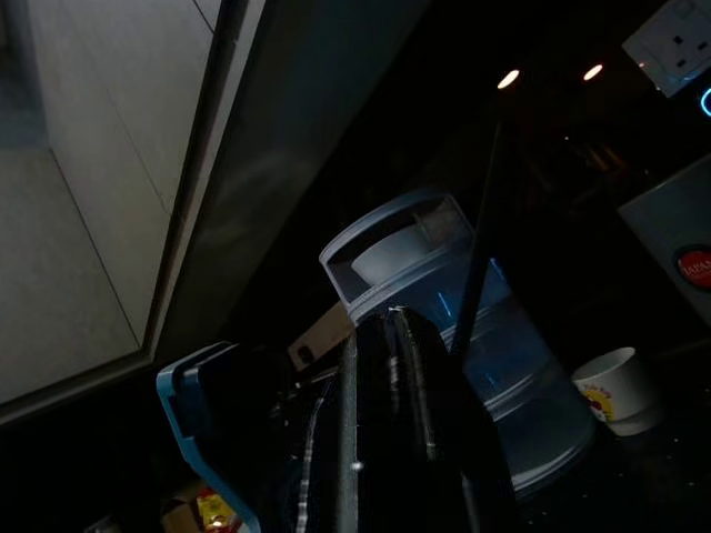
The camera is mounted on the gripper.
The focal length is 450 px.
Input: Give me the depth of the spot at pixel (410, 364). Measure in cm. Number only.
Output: 7.7
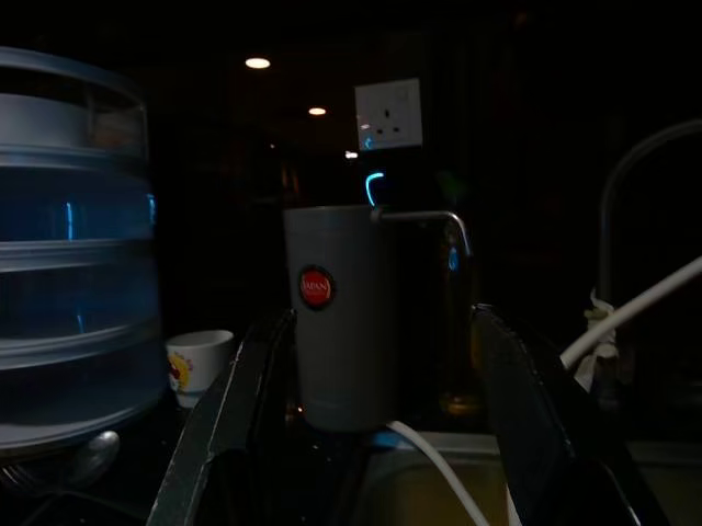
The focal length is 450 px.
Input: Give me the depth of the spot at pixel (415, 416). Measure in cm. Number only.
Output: 50.8
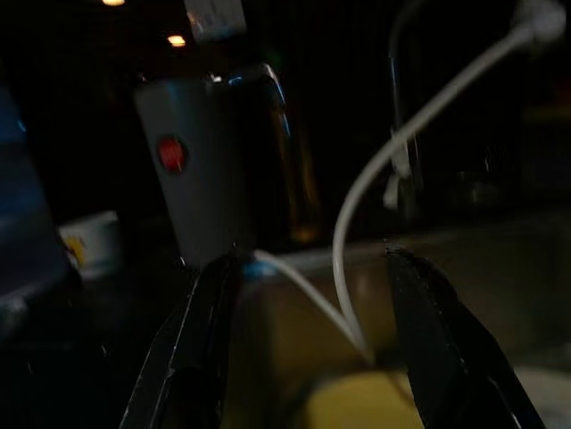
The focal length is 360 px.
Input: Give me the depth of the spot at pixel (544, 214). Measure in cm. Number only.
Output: 47.2
